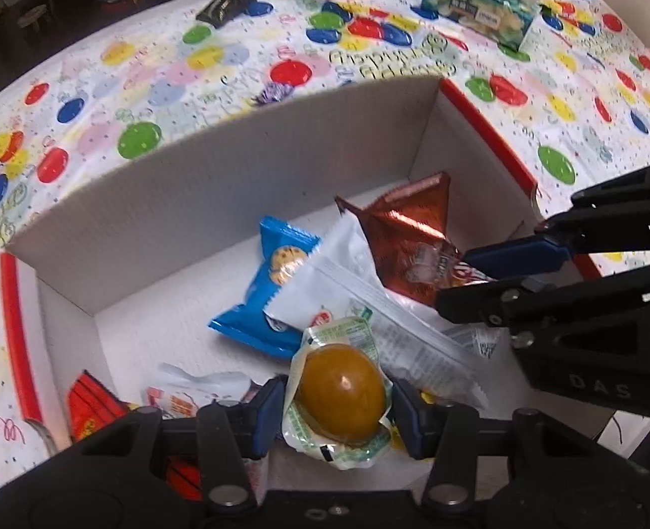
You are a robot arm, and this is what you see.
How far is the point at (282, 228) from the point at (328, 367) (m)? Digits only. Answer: 0.118
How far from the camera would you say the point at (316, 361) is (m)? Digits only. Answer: 0.148
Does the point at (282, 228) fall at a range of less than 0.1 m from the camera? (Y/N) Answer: N
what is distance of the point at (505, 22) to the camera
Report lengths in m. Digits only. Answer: 0.390
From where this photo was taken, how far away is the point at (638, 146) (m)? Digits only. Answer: 0.371
